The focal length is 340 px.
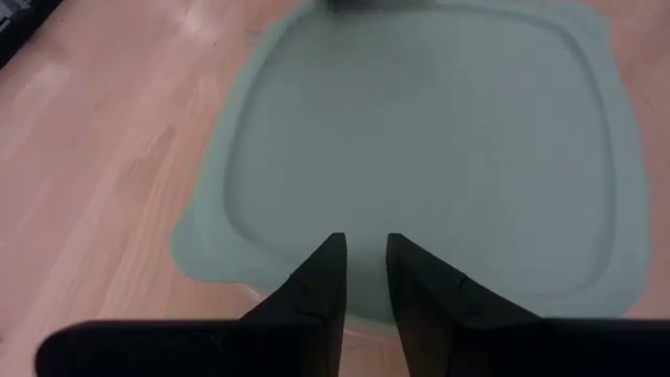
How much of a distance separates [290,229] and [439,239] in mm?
53

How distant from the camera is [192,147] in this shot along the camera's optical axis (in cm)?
23.8

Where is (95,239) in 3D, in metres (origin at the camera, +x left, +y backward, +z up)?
(0.149, -0.208, -0.030)

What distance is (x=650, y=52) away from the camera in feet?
0.771

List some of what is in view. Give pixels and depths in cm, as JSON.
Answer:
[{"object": "lid", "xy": [420, 147], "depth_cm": 13.8}]

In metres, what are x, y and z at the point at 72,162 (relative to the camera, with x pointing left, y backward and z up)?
(0.192, -0.243, 0.021)

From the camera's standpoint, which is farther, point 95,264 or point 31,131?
point 31,131

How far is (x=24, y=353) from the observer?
176 mm

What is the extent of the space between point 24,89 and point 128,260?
8.83 inches

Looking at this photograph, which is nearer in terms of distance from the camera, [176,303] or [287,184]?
[287,184]

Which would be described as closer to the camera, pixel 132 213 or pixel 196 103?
pixel 132 213

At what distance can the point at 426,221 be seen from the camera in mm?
123

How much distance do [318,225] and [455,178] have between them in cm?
5.6

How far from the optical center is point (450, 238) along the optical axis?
0.119 meters

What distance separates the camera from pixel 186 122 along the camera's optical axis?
0.252m

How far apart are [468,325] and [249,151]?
0.351 feet

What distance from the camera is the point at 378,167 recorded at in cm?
13.4

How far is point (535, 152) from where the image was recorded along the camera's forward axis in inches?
5.32
